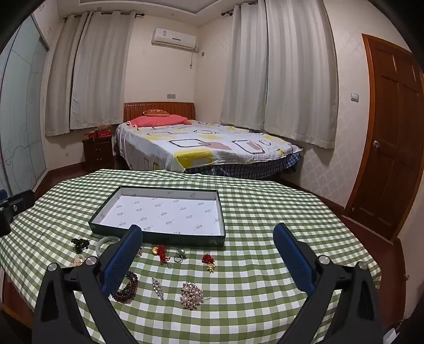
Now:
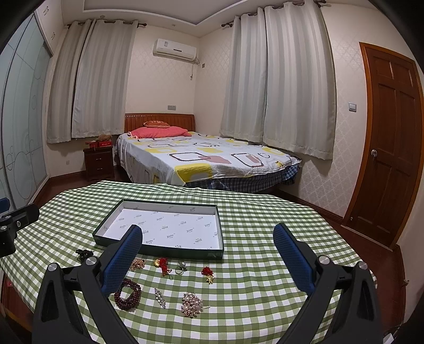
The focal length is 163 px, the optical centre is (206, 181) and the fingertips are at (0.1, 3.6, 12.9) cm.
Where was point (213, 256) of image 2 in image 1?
[214, 243]
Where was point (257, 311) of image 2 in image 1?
[261, 301]
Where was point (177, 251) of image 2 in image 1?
[176, 238]
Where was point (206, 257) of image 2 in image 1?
[206, 244]
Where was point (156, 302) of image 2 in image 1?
[154, 293]
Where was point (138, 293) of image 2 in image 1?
[134, 283]
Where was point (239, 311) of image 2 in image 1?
[242, 302]
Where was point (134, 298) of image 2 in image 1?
[130, 288]
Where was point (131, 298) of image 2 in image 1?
[127, 288]
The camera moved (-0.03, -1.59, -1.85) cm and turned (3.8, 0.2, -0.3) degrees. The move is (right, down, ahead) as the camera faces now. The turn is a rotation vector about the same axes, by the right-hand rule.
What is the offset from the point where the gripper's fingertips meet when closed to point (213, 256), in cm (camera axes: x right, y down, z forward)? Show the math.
In image 1: (214, 243)
Lens distortion: small
Without the rotation = (214, 243) rotated by (-3.8, -0.2, 0.3) degrees = (213, 256)
Disparity in x = 213 - 213 = 0 px, too small to triangulate
Estimated depth ~ 33.8 cm
Right of the camera ~ 1.5 cm
Down from the camera ~ 16.8 cm
Offset = (right, down, depth) - fingertips = (1.5, 16.8, 33.8) - (0.1, 3.6, 12.9) = (1.4, 13.2, 20.9) cm
Is that point where the fingertips would close? no
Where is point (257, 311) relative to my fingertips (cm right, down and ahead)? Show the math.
In image 1: (261, 301)
Lens distortion: too large to triangulate
Estimated depth ~ 21.3 cm
Right of the camera ~ 9.1 cm
Down from the camera ~ 23.4 cm
Offset = (right, down, depth) - fingertips = (9.1, 23.4, 21.3) - (0.1, 3.6, 12.9) = (9.0, 19.8, 8.4) cm
Is that point where the fingertips would close? no
